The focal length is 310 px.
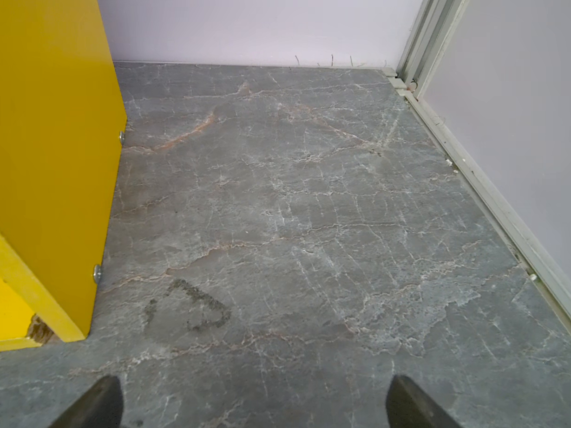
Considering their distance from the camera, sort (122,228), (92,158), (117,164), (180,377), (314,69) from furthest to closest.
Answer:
(314,69) > (117,164) > (122,228) > (92,158) > (180,377)

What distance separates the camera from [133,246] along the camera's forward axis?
0.200 meters

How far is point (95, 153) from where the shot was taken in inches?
7.61

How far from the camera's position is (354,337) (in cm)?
18.7

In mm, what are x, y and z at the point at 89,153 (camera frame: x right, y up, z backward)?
(-122, 35, -184)

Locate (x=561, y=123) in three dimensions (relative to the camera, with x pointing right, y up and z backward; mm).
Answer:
(238, 74, -300)

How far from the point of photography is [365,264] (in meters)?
0.221

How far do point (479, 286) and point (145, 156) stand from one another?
10.50 inches

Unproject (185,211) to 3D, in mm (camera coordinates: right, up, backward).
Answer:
(-75, 2, -225)

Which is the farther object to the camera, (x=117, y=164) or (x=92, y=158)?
(x=117, y=164)

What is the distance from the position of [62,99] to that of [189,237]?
105 mm

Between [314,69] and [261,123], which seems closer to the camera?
[261,123]

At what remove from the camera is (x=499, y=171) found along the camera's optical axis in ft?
1.179

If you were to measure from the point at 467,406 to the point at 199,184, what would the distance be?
0.699 feet

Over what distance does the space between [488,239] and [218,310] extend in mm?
208

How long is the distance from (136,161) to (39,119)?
126 millimetres

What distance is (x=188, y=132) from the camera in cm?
28.4

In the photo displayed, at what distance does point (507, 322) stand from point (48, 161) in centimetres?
27.0

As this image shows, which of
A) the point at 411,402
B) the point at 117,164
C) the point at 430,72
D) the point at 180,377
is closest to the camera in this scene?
the point at 411,402

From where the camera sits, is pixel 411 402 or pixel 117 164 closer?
pixel 411 402

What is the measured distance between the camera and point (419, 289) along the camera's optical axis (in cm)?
21.5

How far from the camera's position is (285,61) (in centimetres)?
43.2

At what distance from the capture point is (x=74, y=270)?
15.0 cm
